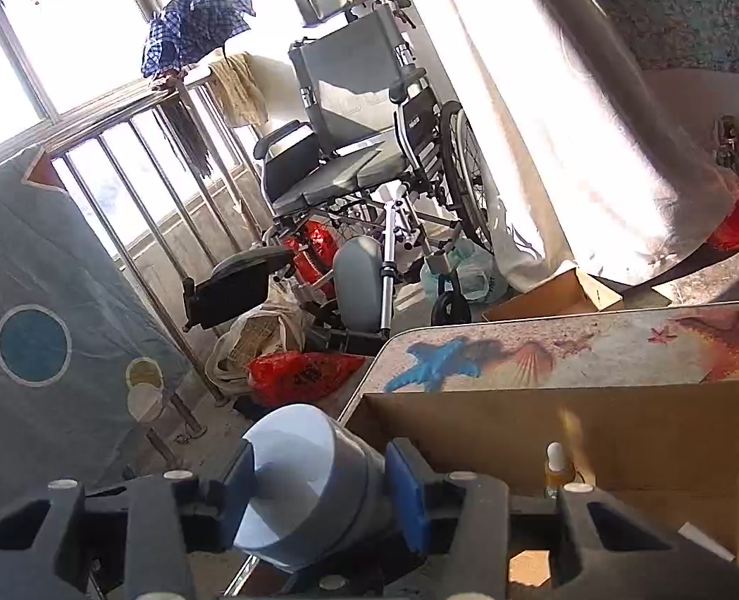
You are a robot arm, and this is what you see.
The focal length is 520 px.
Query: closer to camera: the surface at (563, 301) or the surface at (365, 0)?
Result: the surface at (563, 301)
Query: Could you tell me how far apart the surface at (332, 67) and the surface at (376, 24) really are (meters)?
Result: 0.23 metres
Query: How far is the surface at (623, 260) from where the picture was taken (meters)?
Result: 1.25 metres
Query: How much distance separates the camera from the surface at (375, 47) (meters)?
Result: 1.64 metres
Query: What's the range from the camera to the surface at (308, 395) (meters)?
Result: 1.56 metres
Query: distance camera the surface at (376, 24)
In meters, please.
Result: 1.62 metres
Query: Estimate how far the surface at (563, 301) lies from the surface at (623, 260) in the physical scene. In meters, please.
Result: 0.21 metres
